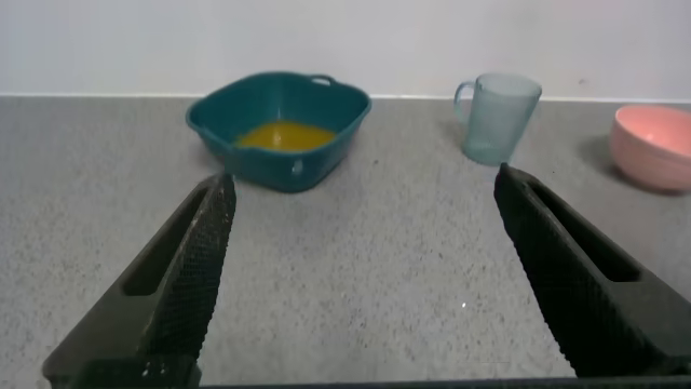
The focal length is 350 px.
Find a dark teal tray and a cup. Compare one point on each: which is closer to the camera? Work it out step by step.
Dark teal tray: at (303, 98), depth ≈ 55.8 cm
Cup: at (490, 124), depth ≈ 46.7 cm
Comparison: 46.7 < 55.8
Answer: cup
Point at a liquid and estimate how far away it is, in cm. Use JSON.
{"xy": [282, 135], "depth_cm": 55.6}
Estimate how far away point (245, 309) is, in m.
0.319
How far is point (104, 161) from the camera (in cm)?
49.8
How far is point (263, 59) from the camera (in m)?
0.639
